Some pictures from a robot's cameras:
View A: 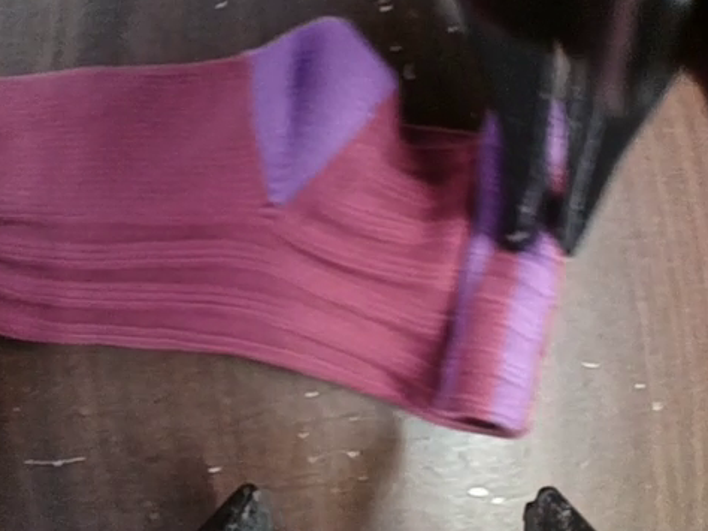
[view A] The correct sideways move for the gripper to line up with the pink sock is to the left.
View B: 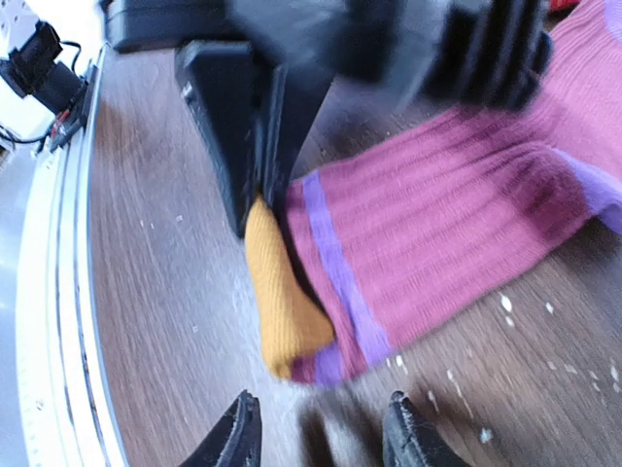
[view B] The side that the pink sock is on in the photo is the right.
